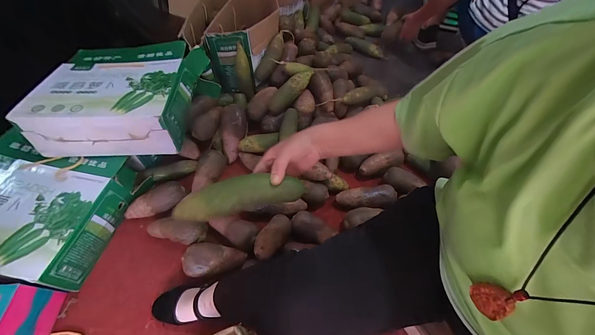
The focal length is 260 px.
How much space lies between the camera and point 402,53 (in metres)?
1.24

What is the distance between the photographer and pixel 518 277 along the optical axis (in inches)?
9.33

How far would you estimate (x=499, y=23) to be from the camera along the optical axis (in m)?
0.85

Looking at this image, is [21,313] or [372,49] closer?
[21,313]

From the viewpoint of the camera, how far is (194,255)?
649 millimetres

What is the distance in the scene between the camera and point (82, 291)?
66.1cm

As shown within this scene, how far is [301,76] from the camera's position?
2.897 feet

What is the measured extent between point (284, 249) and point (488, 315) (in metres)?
0.51

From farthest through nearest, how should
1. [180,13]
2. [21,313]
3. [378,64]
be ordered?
[180,13] → [378,64] → [21,313]

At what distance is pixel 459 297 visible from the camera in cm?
33.7

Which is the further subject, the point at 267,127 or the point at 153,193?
the point at 267,127

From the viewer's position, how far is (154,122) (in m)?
0.64

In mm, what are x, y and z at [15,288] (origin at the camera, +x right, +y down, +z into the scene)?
(-581, 248, 537)

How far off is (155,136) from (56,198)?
0.930 ft

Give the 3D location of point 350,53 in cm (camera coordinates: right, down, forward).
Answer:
(24.3, -52.1, 119.1)

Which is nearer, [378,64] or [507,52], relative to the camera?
[507,52]

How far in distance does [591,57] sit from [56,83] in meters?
1.01

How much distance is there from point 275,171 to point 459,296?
0.30 m

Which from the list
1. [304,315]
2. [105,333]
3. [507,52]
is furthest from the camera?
[105,333]

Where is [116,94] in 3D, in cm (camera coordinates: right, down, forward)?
(-47.6, -19.3, 68.4)

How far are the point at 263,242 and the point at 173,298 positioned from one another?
26.0 centimetres

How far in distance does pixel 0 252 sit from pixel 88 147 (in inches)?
11.14

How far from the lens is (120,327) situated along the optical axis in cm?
63.1
